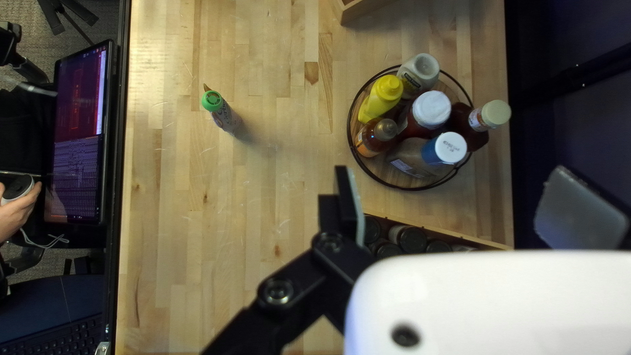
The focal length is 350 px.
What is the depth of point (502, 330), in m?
0.07
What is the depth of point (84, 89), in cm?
71.0
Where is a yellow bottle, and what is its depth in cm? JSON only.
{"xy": [380, 101], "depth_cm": 54.2}
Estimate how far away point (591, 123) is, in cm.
69.6
